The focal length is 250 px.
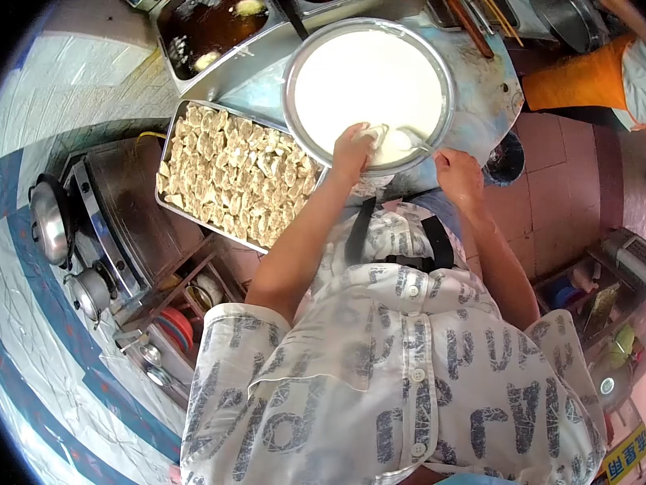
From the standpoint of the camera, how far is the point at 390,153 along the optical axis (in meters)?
0.505

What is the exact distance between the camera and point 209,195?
636 mm

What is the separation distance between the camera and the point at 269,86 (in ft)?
1.736

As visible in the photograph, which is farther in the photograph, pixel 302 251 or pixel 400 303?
pixel 302 251

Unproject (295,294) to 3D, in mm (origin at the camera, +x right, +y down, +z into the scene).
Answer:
(-42, 79, 372)

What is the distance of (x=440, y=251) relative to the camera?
31.7cm

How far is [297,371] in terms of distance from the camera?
0.623ft

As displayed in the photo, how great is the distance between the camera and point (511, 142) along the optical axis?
0.879 meters

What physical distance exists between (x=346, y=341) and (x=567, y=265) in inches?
82.04

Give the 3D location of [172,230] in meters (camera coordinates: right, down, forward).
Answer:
(-0.843, -0.077, 1.205)

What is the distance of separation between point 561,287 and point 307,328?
6.961 ft

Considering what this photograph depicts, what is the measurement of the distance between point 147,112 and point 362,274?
1.023m

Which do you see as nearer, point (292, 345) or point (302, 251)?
point (292, 345)

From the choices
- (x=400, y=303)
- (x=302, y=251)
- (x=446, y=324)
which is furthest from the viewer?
(x=302, y=251)

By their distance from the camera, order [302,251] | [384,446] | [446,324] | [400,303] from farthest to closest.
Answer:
[302,251] > [400,303] > [446,324] > [384,446]

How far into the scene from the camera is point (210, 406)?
0.609ft

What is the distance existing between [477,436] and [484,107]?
2.315 ft

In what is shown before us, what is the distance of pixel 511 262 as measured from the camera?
0.312 meters

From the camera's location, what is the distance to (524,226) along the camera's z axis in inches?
47.64

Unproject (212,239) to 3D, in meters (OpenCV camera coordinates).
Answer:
(-0.729, -0.028, 1.525)

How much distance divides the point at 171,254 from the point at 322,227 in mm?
1060

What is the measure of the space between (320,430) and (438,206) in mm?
542
